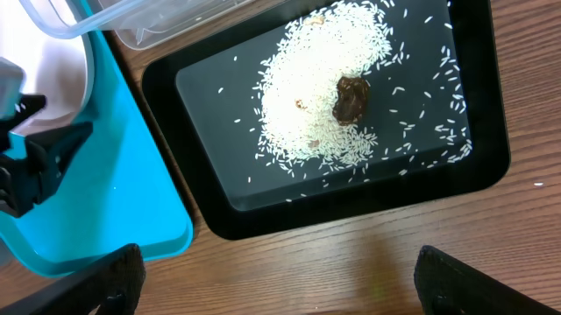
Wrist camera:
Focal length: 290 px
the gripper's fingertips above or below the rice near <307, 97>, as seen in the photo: below
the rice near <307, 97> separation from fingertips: 19.2 cm
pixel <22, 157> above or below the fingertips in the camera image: above
